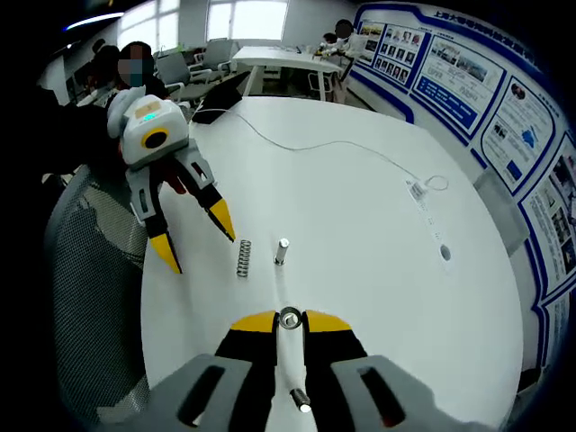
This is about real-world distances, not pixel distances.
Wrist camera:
the point at (352, 153) ↔ the point at (316, 107) distance: 30 cm
the point at (141, 152) ↔ the point at (157, 256) distance: 18 cm
the point at (288, 382) ↔ the point at (441, 273) distance: 36 cm
further back: the point at (441, 273) or the point at (352, 153): The point at (352, 153)
